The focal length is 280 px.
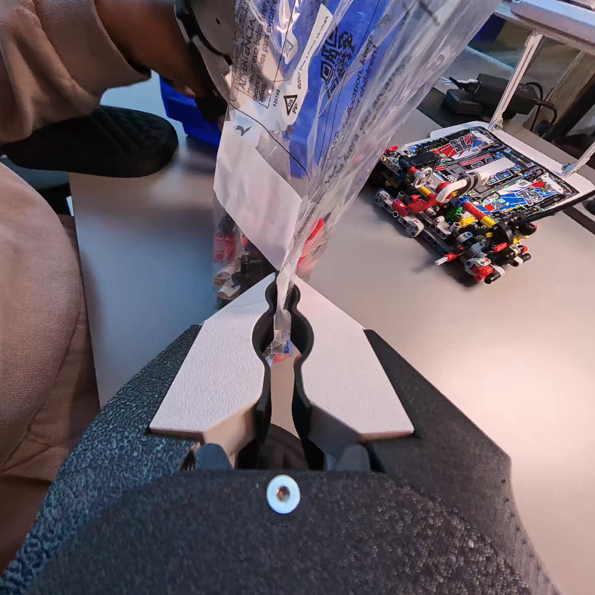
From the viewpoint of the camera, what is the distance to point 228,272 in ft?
0.557

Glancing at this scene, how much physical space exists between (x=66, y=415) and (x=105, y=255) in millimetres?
142

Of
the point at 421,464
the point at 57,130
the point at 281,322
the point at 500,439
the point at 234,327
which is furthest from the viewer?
the point at 57,130

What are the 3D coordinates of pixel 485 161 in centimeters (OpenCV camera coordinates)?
(28.4, -20.6, 43.8)

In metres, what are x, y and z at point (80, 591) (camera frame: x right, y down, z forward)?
(-0.031, 0.042, 0.037)

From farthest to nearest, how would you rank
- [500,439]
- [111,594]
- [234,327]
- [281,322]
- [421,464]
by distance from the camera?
[500,439] → [281,322] → [234,327] → [421,464] → [111,594]

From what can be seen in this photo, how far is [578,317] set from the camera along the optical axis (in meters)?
0.293

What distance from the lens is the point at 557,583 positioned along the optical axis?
0.551ft

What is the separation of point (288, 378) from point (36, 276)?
19.7 centimetres

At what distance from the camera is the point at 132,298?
0.756ft

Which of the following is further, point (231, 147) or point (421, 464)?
point (231, 147)

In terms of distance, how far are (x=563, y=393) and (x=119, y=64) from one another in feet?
1.615

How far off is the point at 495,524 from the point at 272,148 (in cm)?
13.0

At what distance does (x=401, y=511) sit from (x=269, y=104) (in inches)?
5.36

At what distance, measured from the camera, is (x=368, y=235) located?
318mm

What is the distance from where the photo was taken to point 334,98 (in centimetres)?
9.4

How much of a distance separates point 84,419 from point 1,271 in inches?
4.30

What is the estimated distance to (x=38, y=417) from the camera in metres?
0.167

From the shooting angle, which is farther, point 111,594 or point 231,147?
point 231,147

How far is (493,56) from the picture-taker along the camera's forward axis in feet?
11.445

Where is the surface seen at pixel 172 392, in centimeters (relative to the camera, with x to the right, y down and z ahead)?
(-3.3, 2.5, 7.1)

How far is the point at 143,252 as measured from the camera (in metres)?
0.259
